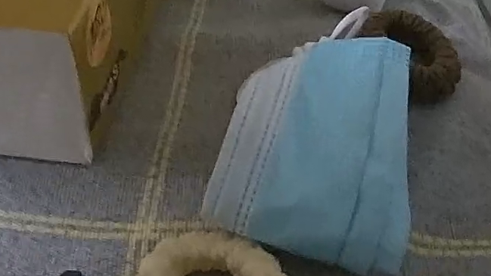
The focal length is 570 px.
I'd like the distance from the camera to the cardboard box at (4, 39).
161 millimeters.
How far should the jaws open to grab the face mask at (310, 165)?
53 millimeters.
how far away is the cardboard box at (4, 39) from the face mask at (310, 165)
100 millimeters.
